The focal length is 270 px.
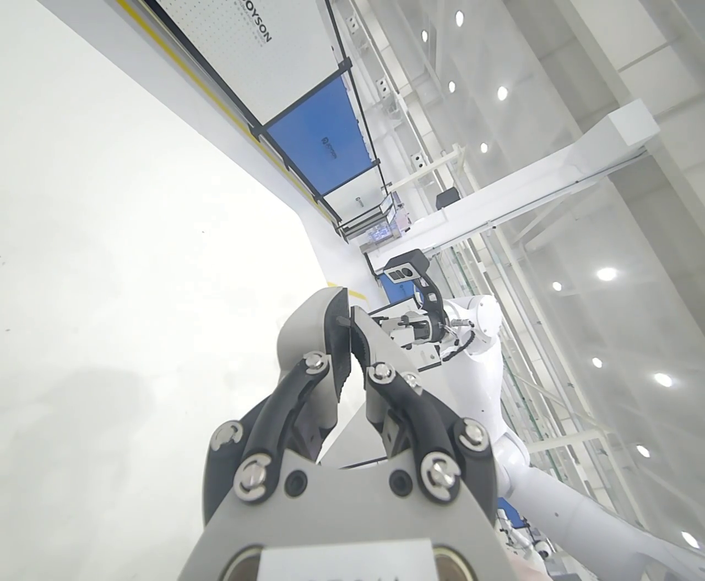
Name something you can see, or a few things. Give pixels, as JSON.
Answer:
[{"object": "zip tie", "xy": [342, 321]}]

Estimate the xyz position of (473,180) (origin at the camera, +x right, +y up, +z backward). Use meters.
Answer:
(2.402, 2.428, -4.765)

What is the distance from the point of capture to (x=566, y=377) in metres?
4.384

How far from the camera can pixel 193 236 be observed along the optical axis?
12.78 inches

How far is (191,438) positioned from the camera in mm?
223

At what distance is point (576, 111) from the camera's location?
263.5cm

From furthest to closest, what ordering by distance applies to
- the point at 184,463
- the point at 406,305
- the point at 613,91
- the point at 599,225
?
the point at 599,225
the point at 613,91
the point at 406,305
the point at 184,463

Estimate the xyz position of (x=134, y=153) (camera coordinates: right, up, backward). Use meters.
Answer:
(-0.250, 0.178, -0.283)

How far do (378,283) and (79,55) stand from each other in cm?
471.2

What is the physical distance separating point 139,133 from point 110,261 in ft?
0.649

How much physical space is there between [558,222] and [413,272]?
15.141ft

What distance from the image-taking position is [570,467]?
4187 mm

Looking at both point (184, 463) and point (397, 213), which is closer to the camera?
point (184, 463)

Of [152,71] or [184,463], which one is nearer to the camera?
[184,463]

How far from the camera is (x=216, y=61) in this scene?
1.566 meters

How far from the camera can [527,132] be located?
10.840 feet

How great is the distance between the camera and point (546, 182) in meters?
2.849

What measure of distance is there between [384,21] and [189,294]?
6.813 meters
